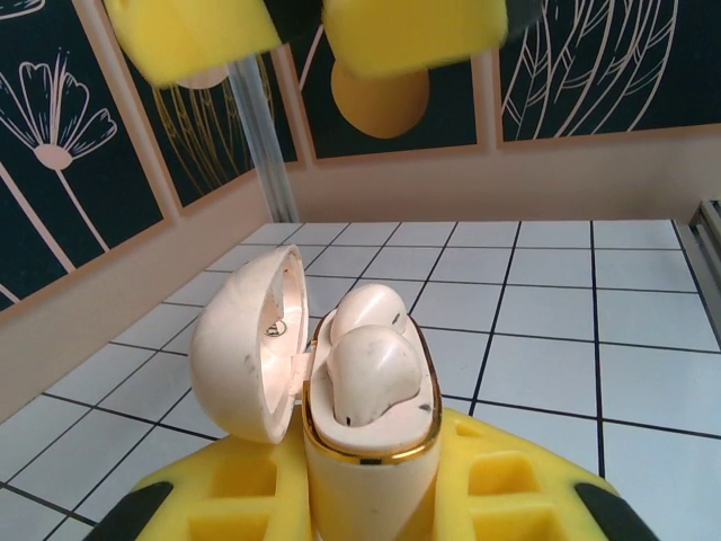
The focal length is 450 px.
Operator: In a mirror-image copy of this picture, where would the cream earbud at x=374, y=365 be relative to the lid: left or right?
A. left
B. right
Robot: A
Operator: From the camera's view, does putting your hand on the right side of the cream earbud at x=374, y=365 and pushing move the cream earbud at x=374, y=365 toward the lid?
A. no
B. yes
Robot: B
